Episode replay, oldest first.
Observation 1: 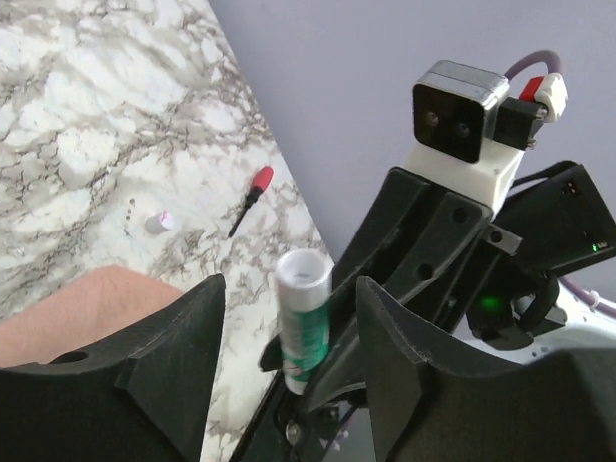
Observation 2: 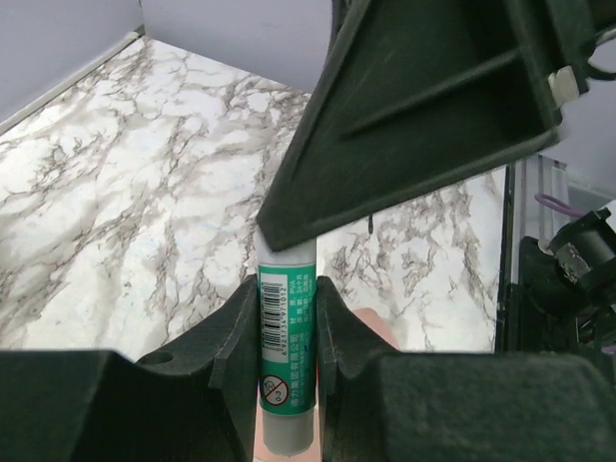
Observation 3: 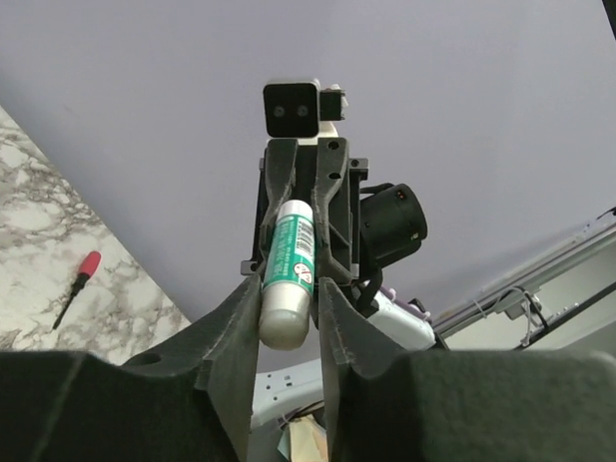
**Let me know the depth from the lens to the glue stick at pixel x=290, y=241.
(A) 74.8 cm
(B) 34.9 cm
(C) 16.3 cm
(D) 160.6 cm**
(C) 16.3 cm

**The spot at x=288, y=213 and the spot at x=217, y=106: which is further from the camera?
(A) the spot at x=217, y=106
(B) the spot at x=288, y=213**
(A) the spot at x=217, y=106

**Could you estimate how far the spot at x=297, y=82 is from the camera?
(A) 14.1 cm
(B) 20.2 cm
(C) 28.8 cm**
(C) 28.8 cm

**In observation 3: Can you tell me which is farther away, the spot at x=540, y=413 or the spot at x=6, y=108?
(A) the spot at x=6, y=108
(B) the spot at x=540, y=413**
(A) the spot at x=6, y=108

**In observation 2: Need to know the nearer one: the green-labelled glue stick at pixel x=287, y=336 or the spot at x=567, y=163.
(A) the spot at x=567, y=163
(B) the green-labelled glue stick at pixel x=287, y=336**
(B) the green-labelled glue stick at pixel x=287, y=336

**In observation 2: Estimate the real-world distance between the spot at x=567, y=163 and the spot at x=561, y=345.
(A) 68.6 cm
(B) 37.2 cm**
(B) 37.2 cm

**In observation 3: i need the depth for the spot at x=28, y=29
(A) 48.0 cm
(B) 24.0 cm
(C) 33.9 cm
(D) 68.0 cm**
(D) 68.0 cm

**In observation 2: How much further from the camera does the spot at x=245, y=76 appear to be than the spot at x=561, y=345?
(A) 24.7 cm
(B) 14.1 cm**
(A) 24.7 cm

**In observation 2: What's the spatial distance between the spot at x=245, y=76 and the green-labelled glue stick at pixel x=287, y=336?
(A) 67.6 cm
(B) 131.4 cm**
(A) 67.6 cm

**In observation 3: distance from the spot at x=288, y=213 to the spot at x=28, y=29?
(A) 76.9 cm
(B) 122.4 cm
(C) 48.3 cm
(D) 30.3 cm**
(A) 76.9 cm

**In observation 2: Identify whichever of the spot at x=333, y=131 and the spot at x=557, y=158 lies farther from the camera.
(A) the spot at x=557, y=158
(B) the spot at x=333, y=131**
(A) the spot at x=557, y=158

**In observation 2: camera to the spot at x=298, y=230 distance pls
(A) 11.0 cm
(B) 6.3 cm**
(A) 11.0 cm

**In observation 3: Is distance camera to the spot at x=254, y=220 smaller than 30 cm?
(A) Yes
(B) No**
(B) No

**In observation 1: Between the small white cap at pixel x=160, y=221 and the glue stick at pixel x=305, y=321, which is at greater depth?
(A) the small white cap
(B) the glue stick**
(A) the small white cap

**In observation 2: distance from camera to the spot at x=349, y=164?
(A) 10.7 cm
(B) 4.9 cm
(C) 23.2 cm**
(A) 10.7 cm

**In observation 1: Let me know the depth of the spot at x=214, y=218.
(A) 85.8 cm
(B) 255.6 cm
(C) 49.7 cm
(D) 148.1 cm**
(C) 49.7 cm

